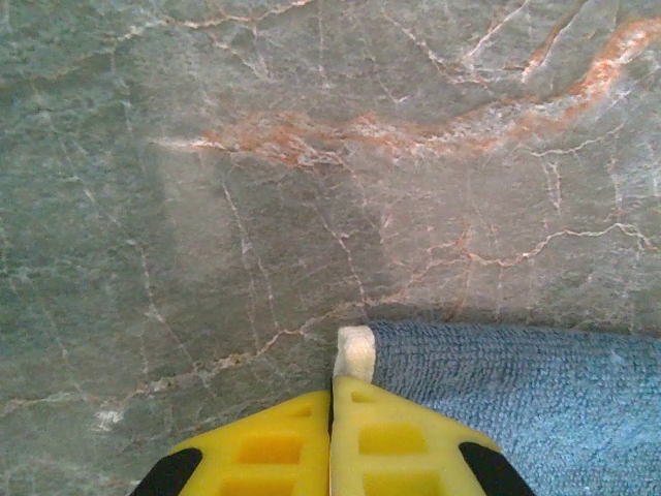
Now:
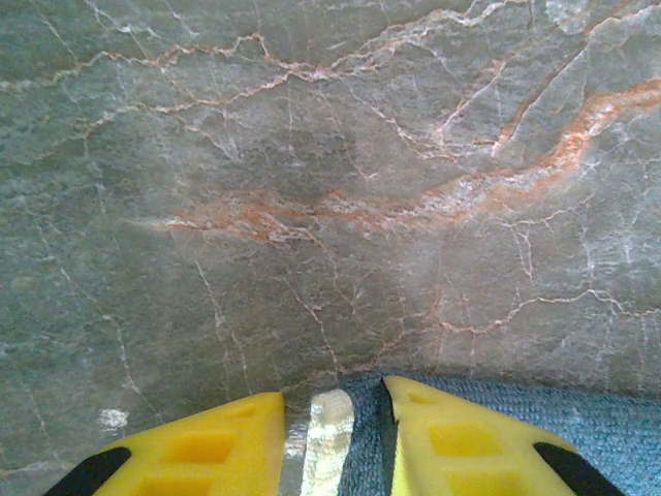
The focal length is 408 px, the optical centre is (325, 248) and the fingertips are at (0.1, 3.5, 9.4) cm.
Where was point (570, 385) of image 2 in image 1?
[596, 323]
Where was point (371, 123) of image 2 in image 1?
[402, 45]
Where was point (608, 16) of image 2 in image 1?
out of view
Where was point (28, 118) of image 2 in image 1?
[54, 30]
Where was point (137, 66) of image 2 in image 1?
out of view
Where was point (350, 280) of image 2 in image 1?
[378, 207]
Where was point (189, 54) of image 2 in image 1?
out of view
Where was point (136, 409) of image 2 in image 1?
[160, 339]
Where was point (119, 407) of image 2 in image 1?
[142, 337]
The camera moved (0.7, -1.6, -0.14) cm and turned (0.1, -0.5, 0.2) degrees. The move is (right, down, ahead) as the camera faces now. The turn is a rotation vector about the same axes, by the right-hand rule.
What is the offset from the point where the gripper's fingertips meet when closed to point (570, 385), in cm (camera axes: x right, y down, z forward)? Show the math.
Same point in image 1: (596, 323)
Lens distortion: small
Corrected for the turn = (596, 323) rotated by (-0.1, 0.5, -0.2) degrees = (602, 323)
Disparity in y = 323 - 385 = -62 px
Pixels from centre = 323 - 248 = 75 px
Depth = (focal length * move down - pixels from centre * move ahead) / disparity = (408 * (-1.6) - 75 * (-0.14)) / (-62) = (-652.8 - (-10.5)) / (-62) = -642.3 / (-62) = 10.4 cm
Right of the camera = (x - centre x) * depth / focal length = (570 - 325) * 10.4 / 408 = 6.2 cm
Down from the camera = (y - centre y) * depth / focal length = (385 - 248) * 10.4 / 408 = 3.5 cm
From the fingertips = (right, down, depth) - fingertips = (6.2, 3.5, 10.4) - (0.1, 3.5, 9.4) = (6.1, 0.0, 1.0) cm
If I closed now, would that point be between the fingertips? no
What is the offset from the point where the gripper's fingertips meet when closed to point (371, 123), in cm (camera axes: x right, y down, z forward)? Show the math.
Same point in image 1: (402, 45)
Lens distortion: small
Corrected for the turn = (402, 45) rotated by (-0.1, 0.5, -0.2) degrees = (405, 45)
Disparity in y = 45 - 123 = -78 px
Pixels from centre = 45 - 248 = -203 px
Depth = (focal length * move down - pixels from centre * move ahead) / disparity = (408 * (-1.6) - (-203) * (-0.14)) / (-78) = (-652.8 - 28.42) / (-78) = -681.22 / (-78) = 8.7 cm
Right of the camera = (x - centre x) * depth / focal length = (371 - 325) * 8.7 / 408 = 1.0 cm
Down from the camera = (y - centre y) * depth / focal length = (123 - 248) * 8.7 / 408 = -2.7 cm
From the fingertips = (right, down, depth) - fingertips = (1.0, -2.7, 8.7) - (0.1, 3.5, 9.4) = (0.9, -6.2, -0.7) cm
If I closed now, would that point be between the fingertips? no
